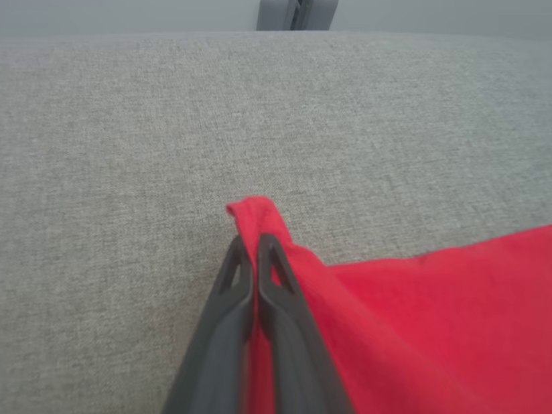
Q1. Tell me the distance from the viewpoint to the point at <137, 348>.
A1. approximately 4.1 inches

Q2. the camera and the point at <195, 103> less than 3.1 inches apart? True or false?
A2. false

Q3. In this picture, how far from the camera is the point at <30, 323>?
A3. approximately 4.0 inches

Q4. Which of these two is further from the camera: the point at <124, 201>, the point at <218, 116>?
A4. the point at <218, 116>

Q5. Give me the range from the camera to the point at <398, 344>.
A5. approximately 4.6 inches

